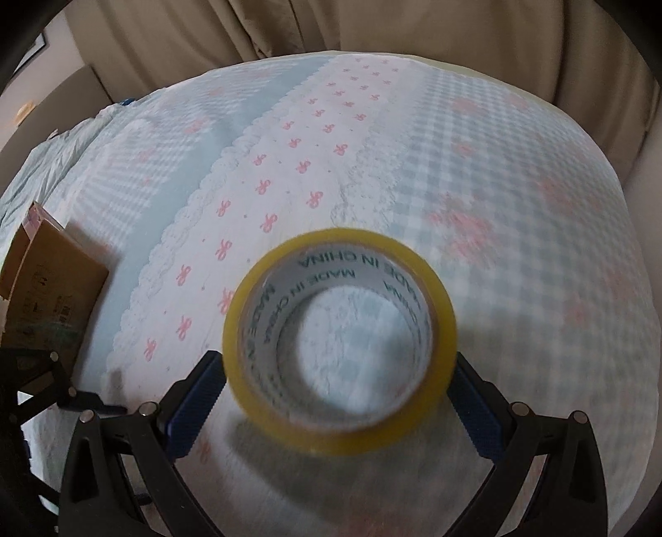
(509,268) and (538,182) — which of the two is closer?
(509,268)

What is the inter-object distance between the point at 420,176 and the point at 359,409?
162 mm

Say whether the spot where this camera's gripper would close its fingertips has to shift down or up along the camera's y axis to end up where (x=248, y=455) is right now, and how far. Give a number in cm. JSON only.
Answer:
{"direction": "down", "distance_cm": 5.7}

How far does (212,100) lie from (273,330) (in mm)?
426

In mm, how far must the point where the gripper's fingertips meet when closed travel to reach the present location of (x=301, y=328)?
22

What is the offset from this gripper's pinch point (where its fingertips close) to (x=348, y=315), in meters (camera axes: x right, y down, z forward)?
(0.008, -0.019, 0.005)

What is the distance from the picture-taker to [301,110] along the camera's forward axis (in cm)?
23.8

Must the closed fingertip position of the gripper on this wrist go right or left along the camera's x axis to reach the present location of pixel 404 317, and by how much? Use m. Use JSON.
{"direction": "right", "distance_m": 0.037}

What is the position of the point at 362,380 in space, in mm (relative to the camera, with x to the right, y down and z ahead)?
(15, 48, 119)

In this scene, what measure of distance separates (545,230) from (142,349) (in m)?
0.311

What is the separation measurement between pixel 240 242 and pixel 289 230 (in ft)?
0.118

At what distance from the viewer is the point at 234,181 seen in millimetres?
196

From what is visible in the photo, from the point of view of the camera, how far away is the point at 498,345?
11.2 cm

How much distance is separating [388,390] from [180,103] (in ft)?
2.003

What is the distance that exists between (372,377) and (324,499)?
0.071 m

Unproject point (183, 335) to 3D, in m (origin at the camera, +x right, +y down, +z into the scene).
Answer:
(-0.097, 0.034, 0.142)

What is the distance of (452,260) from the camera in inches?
5.41

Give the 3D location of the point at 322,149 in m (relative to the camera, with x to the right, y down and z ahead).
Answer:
(-0.008, -0.115, 0.197)

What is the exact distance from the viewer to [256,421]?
0.081 metres

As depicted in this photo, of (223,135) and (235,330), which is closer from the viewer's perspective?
(235,330)

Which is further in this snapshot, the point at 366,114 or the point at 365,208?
the point at 366,114

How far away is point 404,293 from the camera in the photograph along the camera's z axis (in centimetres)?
11.3

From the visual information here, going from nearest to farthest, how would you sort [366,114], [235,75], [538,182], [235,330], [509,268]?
[235,330] < [509,268] < [538,182] < [366,114] < [235,75]

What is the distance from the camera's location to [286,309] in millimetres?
130

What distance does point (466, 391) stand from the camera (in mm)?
81

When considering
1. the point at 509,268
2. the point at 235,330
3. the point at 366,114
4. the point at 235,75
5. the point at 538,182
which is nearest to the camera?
the point at 235,330

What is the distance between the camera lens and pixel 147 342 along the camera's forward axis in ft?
0.472
